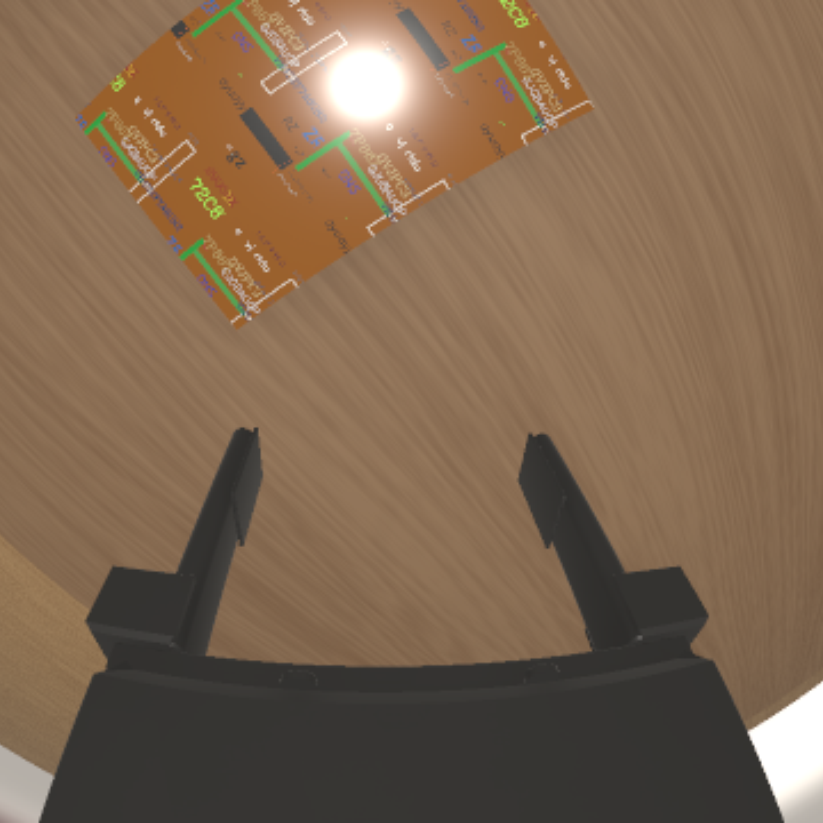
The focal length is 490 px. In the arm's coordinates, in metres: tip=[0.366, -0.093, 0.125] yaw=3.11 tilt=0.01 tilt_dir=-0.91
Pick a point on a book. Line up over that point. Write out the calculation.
Book: at (318, 126)
Spot straight below the gripper: (379, 313)
Error right in the picture: about -0.029 m
Error up in the picture: about 0.089 m
Picture right, in the arm's axes = (cos(yaw), sin(yaw)) = (cos(3.11), sin(3.11)) = (-1.000, 0.032)
Picture up, in the arm's axes = (-sin(yaw), cos(yaw)) = (-0.032, -1.000)
Move = error right * picture right + error up * picture up = -0.029 * (-1.000, 0.032) + 0.089 * (-0.032, -1.000) = (0.026, -0.090) m
Target = tip + move = (0.366, -0.093) + (0.026, -0.090) = (0.392, -0.183) m
Distance to move = sqrt(0.026^2 + (-0.090)^2) = 0.094 m
Already lined up (within 0.02 m)? 0.094 >= 0.02, so no
